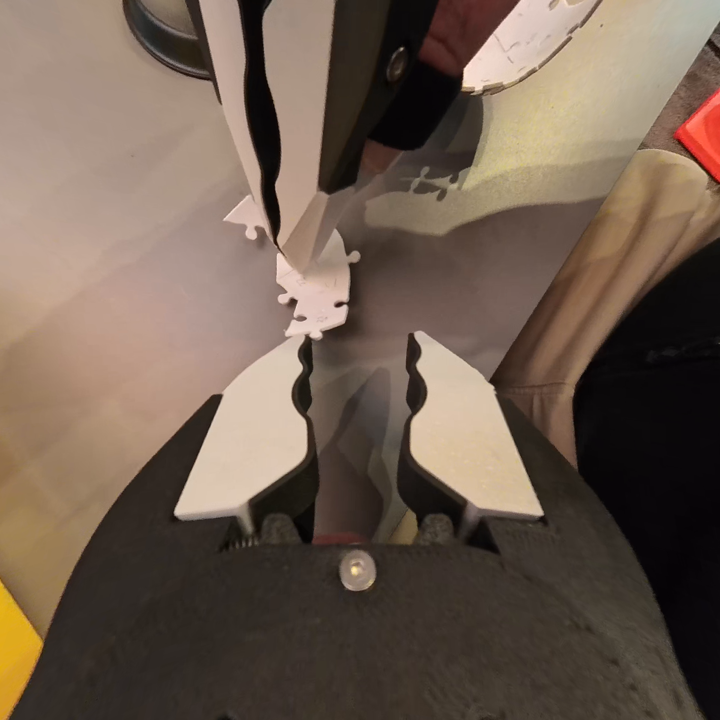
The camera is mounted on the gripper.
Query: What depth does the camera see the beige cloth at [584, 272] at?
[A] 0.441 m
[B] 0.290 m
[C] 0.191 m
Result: [C] 0.191 m
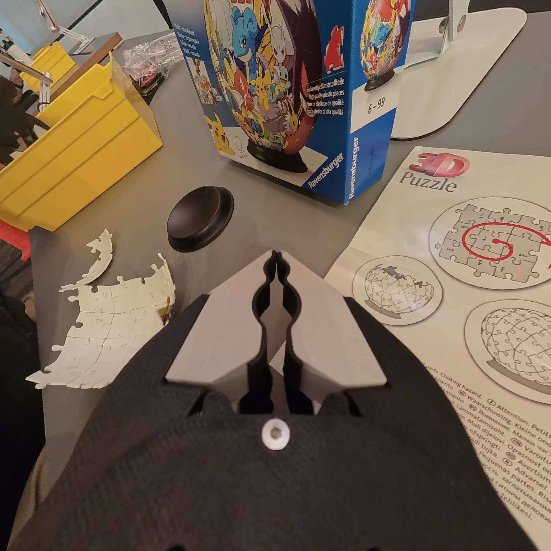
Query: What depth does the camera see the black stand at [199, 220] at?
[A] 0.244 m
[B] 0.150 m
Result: [A] 0.244 m
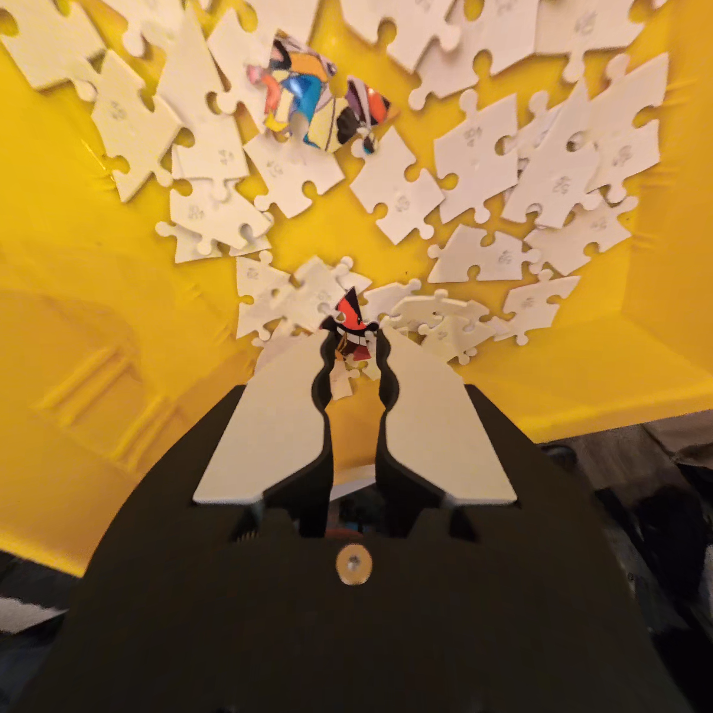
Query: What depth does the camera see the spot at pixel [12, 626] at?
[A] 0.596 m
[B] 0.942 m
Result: [A] 0.596 m
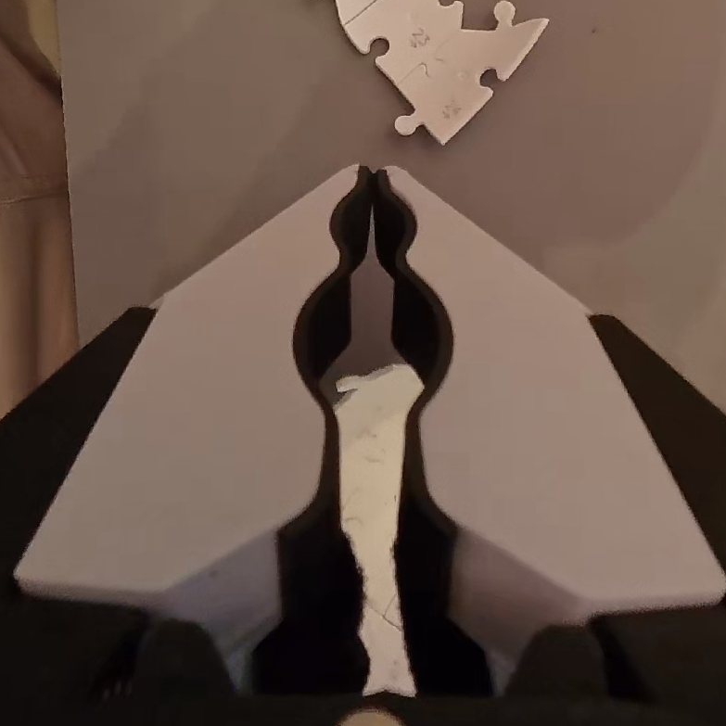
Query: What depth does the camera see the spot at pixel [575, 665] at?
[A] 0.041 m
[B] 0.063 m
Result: [B] 0.063 m
